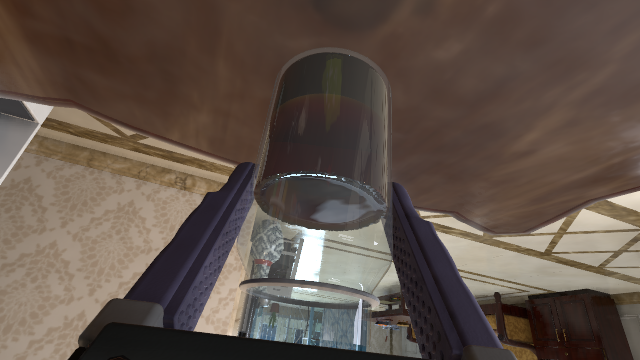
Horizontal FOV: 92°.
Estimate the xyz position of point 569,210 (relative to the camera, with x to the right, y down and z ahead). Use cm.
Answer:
(34.3, 4.2, 42.7)

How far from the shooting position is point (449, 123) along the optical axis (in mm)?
302

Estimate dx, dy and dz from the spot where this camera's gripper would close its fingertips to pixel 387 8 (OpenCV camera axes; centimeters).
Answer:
(4.6, -12.0, 4.2)

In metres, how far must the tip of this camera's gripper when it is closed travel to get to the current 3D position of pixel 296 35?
0.133

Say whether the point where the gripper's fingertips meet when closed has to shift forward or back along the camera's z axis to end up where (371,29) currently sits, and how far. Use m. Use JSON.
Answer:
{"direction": "forward", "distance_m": 0.057}

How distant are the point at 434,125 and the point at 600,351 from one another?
4555 mm

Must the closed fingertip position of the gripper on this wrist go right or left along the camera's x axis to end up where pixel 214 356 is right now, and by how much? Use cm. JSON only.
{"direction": "left", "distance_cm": 1.9}

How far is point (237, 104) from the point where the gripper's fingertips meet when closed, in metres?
0.184

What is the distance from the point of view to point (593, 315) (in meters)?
3.447

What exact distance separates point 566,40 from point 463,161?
0.158m

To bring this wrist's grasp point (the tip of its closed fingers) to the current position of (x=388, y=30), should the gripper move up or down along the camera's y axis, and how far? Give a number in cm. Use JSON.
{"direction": "up", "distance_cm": 11.1}

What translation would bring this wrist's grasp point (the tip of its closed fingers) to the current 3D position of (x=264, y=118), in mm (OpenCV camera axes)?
(-58, -68, 158)

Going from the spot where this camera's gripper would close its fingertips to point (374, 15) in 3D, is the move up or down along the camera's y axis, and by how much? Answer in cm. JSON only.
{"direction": "up", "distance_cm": 11.8}

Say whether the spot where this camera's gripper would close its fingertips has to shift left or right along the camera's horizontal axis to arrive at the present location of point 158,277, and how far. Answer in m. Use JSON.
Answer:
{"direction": "left", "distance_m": 0.043}

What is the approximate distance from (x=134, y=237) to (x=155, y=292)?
2.153 m

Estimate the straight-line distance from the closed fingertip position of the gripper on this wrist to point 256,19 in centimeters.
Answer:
14.3

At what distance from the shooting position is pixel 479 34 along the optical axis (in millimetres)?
219

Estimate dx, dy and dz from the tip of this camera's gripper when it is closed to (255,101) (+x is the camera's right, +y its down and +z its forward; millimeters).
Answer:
(-63, -81, 137)

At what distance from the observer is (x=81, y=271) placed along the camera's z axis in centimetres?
173.8

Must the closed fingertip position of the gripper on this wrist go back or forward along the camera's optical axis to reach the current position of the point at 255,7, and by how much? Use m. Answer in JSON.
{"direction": "forward", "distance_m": 0.052}
